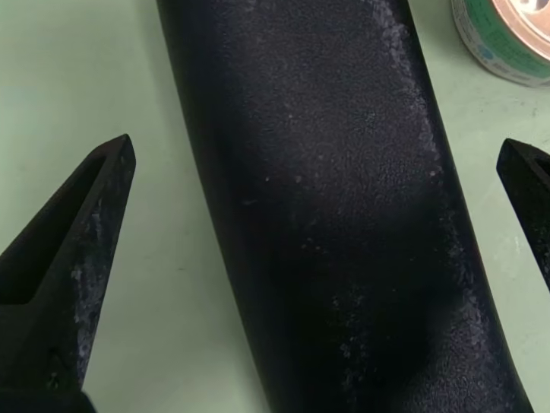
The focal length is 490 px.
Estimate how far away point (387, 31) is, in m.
0.133
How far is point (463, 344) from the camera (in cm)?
13.0
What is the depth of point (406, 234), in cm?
13.0
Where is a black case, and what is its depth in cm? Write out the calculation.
Position in the image: (336, 201)
Edges: (208, 203), (444, 133)
Size in pixels = sqrt((444 - 208)^2 + (203 - 133)^2) = 246 px
Real size ≈ 6.8 cm
Depth = focal length * real size / size in pixels = 490 * 6.8 / 246 = 13.5 cm
